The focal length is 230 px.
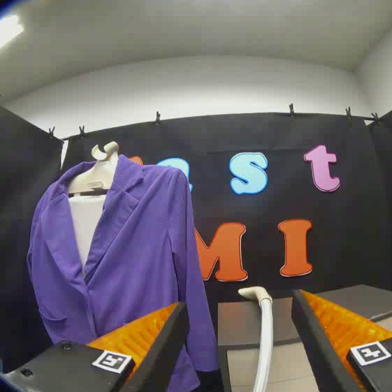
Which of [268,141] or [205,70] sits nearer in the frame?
[268,141]

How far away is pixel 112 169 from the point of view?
1.746 feet

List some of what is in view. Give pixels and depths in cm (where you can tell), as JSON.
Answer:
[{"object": "white steamer hose", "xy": [262, 354]}, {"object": "purple jacket", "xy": [132, 266], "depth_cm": 41.4}, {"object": "pale hanger", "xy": [101, 169]}, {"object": "grey cabinet", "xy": [382, 303], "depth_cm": 38.1}]

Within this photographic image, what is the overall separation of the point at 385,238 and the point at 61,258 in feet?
4.470

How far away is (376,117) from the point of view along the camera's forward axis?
3.528ft

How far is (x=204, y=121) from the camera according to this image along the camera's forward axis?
125.9 centimetres

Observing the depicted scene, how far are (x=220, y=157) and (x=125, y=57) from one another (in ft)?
6.743

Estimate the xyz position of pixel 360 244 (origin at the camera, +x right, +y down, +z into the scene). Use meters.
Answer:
(0.814, 0.274, 0.908)

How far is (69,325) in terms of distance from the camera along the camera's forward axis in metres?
0.377

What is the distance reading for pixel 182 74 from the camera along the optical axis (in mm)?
1957

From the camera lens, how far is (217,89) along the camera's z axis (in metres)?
1.845

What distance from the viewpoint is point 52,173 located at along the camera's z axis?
120.9cm

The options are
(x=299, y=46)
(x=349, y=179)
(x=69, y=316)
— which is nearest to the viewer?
(x=69, y=316)

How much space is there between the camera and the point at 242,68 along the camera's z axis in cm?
190.7

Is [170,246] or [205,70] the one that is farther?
[205,70]

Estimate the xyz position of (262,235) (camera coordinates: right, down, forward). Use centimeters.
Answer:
(30.5, 20.9, 101.5)

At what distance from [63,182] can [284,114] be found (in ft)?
3.947

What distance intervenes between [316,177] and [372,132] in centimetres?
62.7
